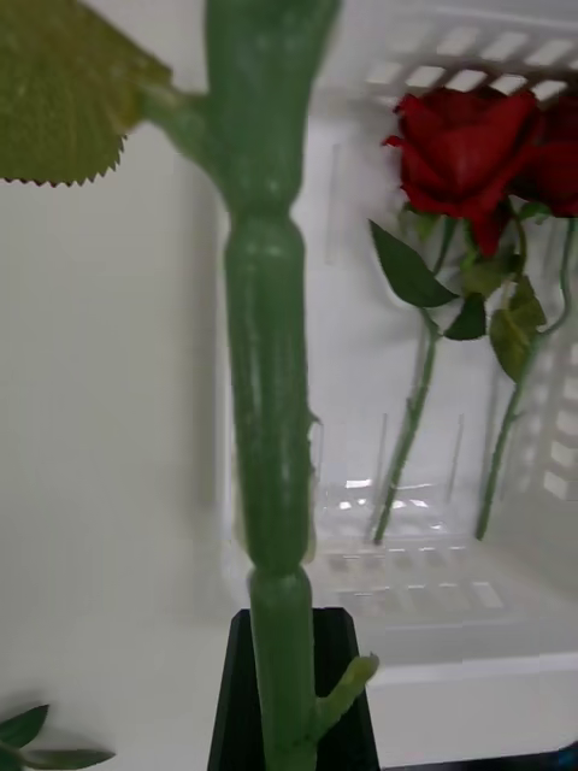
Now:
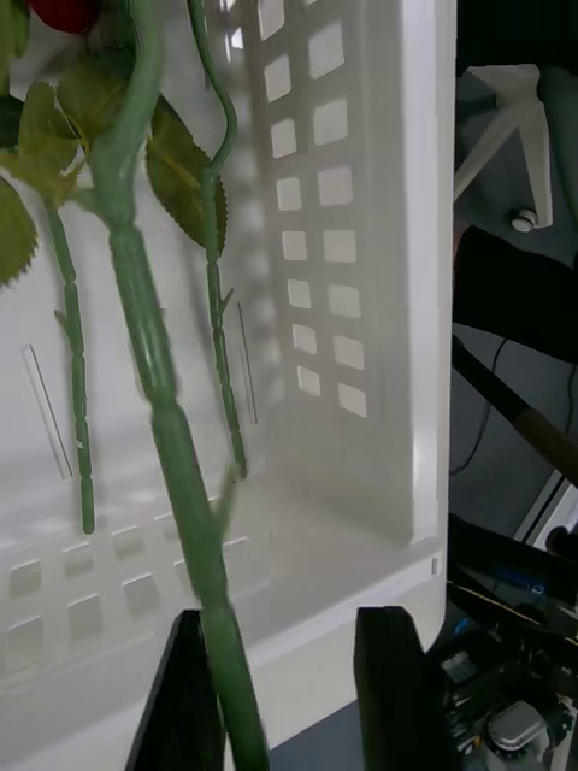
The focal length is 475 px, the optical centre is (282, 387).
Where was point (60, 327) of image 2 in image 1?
[407, 409]
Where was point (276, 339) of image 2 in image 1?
[535, 447]
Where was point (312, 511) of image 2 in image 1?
[537, 580]
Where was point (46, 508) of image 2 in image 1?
[355, 520]
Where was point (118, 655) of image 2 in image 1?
[415, 630]
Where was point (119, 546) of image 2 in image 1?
[397, 560]
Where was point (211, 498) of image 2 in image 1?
[454, 546]
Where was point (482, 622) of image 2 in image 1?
out of view
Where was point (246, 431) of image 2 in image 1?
[492, 506]
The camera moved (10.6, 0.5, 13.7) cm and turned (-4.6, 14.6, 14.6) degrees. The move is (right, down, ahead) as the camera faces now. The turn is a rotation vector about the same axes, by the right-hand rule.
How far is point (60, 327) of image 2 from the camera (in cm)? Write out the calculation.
In image 1: (407, 409)
Lens distortion: small
With the camera's turn undone = (407, 409) rotated by (4.6, -14.6, -14.6) degrees = (281, 355)
Disparity in x = 281 − 60 = 221 px
Pixels from centre = 281 − 282 = -1 px
Depth = (focal length × move right − pixels from centre × move ahead) / disparity = (475 × 10.6 − (-1) × 13.7) / 221 = (5035 − (-13.7)) / 221 = 5048.7 / 221 = 22.8 cm
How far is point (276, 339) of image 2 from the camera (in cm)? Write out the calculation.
In image 1: (535, 447)
Lens distortion: small
With the camera's turn undone = (535, 447) rotated by (4.6, -14.6, -14.6) degrees = (398, 360)
Disparity in x = 398 − 276 = 122 px
Pixels from centre = 398 − 282 = 116 px
Depth = (focal length × move right − pixels from centre × move ahead) / disparity = (475 × 10.6 − 116 × 13.7) / 122 = (5035 − 1589.2) / 122 = 3445.8 / 122 = 28.2 cm
